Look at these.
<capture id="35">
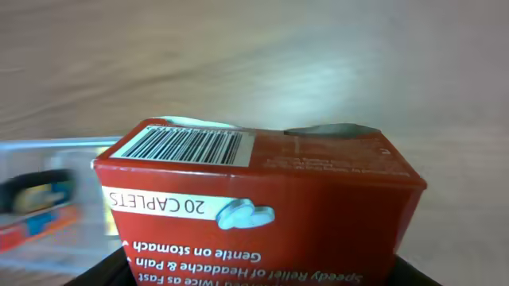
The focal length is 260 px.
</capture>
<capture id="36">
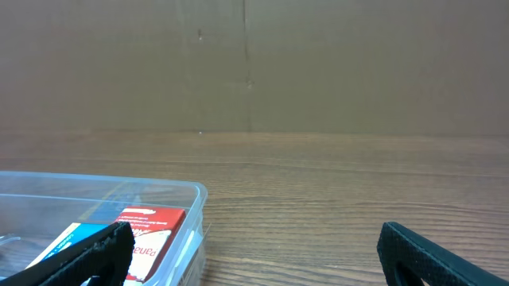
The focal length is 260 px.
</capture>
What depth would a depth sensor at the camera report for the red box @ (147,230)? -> It's 24.9 cm away.
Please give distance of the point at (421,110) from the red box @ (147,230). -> Somewhere around 59.1 cm.
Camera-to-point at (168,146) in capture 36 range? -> 59.1 cm or so.
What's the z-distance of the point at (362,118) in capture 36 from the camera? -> I'd say 59.0 cm.
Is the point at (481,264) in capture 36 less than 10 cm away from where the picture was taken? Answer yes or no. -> No.
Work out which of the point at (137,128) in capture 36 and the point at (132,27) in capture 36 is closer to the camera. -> The point at (132,27) in capture 36, by the look of it.
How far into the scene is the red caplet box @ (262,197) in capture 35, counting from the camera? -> 5.1 cm from the camera.
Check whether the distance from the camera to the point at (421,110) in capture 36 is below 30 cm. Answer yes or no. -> No.
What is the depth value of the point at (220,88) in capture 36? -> It's 60.8 cm away.
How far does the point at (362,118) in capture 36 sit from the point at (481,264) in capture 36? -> My estimate is 36.1 cm.
